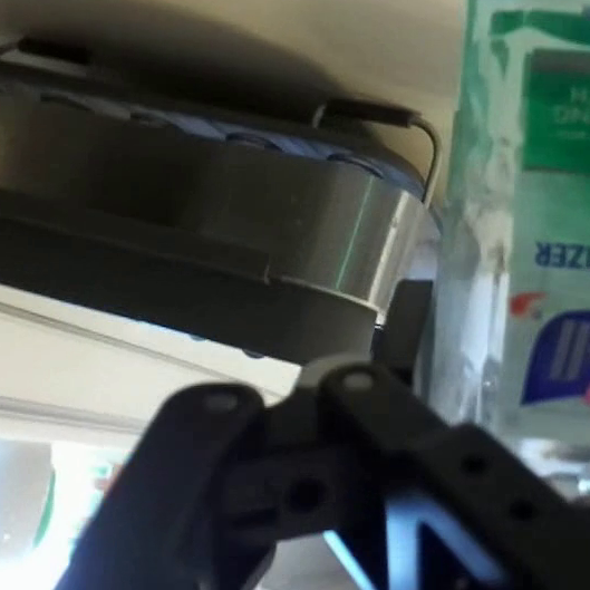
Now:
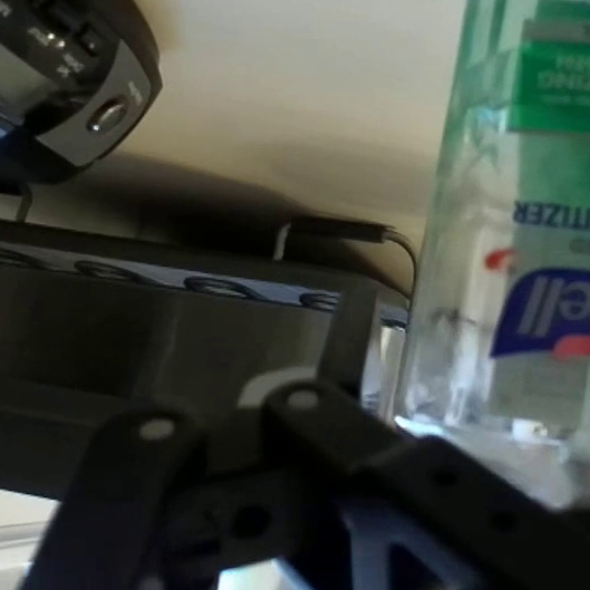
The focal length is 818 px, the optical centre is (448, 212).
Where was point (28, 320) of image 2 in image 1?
[86, 157]
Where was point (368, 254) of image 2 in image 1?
[394, 137]
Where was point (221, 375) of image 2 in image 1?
[251, 216]
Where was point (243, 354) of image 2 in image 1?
[273, 200]
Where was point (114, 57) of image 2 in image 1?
out of view
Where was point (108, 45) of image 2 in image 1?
out of view
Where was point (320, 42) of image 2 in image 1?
out of view
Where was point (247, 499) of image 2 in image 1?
on the gripper
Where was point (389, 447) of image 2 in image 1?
on the gripper
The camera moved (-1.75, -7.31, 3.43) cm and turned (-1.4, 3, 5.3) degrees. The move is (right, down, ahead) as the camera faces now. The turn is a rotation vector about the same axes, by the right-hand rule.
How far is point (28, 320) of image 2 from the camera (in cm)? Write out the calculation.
Same point in image 1: (86, 157)
Lens distortion: small
Corrected for the turn = (86, 157) rotated by (1.4, -3, -5.3) degrees = (28, 172)
Parallax in y = 172 - 320 = -148 px
Pixels from centre = 172 - 212 = -40 px
Depth = (focal length * move down - pixels from centre * move ahead) / parallax = (818 * (-7.31) - (-40) * 3.43) / (-148) = (-5979.58 - (-137.2)) / (-148) = -5842.38 / (-148) = 39.5 cm
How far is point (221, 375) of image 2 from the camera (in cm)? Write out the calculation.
Same point in image 1: (251, 216)
Lens distortion: small
Corrected for the turn = (251, 216) rotated by (1.4, -3, -5.3) degrees = (205, 216)
Parallax in y = 216 - 375 = -159 px
Pixels from centre = 216 - 212 = 4 px
Depth = (focal length * move down - pixels from centre * move ahead) / parallax = (818 * (-7.31) - 4 * 3.43) / (-159) = (-5979.58 - 13.72) / (-159) = -5993.3 / (-159) = 37.7 cm
